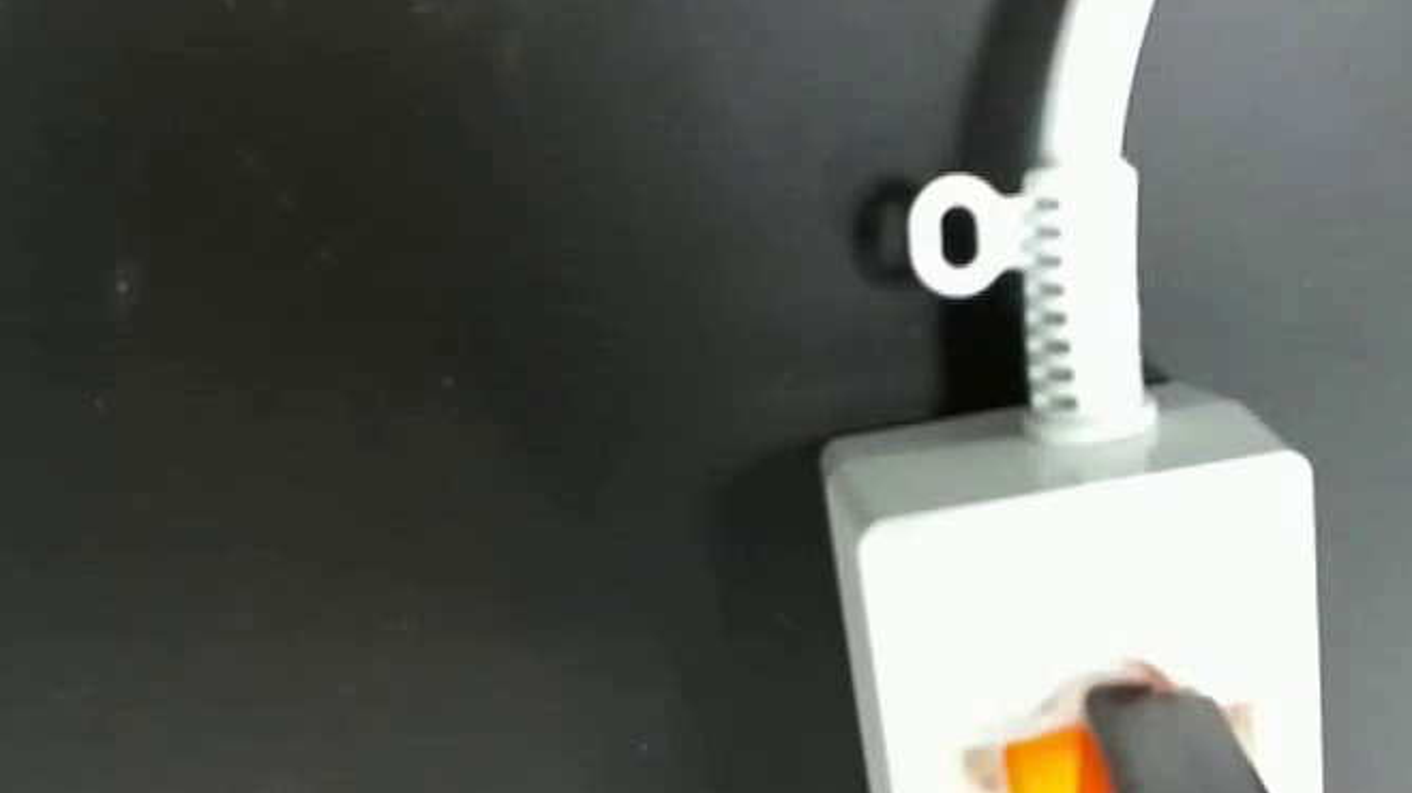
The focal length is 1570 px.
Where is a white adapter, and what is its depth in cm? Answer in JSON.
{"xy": [1055, 566], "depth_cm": 16.6}
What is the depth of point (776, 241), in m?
0.186
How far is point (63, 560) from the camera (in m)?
0.187
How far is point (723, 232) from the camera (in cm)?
18.5
